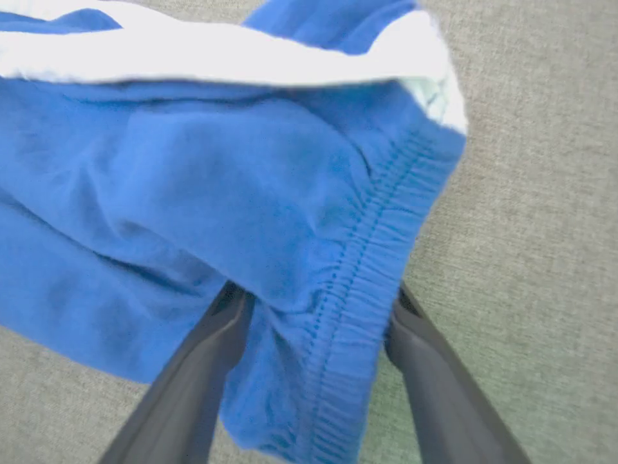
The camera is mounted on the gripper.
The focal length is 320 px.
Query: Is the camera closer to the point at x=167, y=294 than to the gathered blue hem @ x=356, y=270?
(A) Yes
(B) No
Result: B
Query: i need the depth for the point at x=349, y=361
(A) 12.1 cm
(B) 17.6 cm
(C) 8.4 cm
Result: C
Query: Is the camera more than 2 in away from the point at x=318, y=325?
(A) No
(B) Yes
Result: B
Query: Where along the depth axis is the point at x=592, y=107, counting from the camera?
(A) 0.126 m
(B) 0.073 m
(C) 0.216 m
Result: A
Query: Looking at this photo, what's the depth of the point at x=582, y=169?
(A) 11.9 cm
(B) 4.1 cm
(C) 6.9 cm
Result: A
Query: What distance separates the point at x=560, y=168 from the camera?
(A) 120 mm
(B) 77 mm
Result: A
